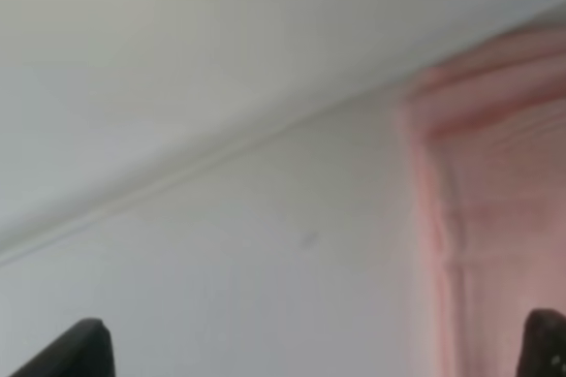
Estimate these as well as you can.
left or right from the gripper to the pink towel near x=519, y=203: right
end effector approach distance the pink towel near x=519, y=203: 0.071 m
